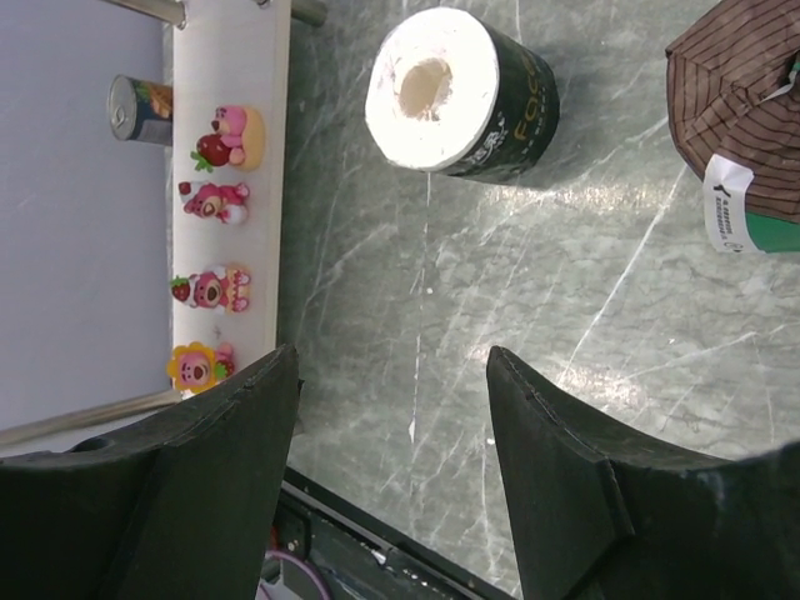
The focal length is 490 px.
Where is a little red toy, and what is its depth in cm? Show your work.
Location: (209, 200)
Opposite edges: (212, 216), (213, 184)
Span in pixels = √((213 − 212)² + (216 − 184)²) = 32 px
Real span ≈ 3.2 cm
Depth = focal length × real span ÷ span in pixels = 490 × 3.2 ÷ 32 = 49.0 cm
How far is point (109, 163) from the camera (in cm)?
71.2
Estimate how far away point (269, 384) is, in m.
0.117
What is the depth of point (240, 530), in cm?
9.8
